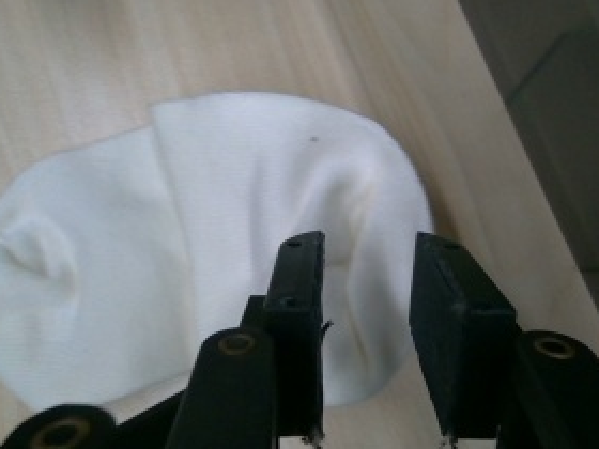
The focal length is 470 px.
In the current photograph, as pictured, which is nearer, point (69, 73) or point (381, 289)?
point (381, 289)

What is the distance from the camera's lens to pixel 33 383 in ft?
0.511

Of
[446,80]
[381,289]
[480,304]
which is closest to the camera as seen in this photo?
[480,304]

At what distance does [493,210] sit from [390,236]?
41 mm

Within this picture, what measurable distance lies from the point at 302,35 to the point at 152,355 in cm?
12.1

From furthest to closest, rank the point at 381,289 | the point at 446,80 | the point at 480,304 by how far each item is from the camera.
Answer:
1. the point at 446,80
2. the point at 381,289
3. the point at 480,304

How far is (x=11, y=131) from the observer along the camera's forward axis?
0.169m

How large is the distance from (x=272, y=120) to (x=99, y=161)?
64mm

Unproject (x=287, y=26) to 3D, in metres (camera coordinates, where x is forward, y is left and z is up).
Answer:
(0.165, 0.004, 0.069)

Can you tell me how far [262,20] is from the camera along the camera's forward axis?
0.166 metres

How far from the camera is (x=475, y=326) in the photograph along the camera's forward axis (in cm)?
6.9

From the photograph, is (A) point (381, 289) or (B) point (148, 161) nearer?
(A) point (381, 289)

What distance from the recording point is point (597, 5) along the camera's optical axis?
0.261 feet

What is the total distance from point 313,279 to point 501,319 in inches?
1.26

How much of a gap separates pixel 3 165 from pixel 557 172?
0.183 m

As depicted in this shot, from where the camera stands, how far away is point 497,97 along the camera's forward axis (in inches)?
6.09

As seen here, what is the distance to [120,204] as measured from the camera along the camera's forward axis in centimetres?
16.2

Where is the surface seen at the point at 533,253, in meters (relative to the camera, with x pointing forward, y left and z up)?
(0.148, -0.077, -0.009)

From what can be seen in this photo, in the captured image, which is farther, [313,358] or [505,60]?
[505,60]

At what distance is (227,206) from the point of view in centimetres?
14.3

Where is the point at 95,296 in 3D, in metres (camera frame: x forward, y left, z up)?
(0.159, 0.068, -0.024)

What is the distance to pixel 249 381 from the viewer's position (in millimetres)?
61

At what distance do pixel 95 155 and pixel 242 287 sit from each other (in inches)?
2.89
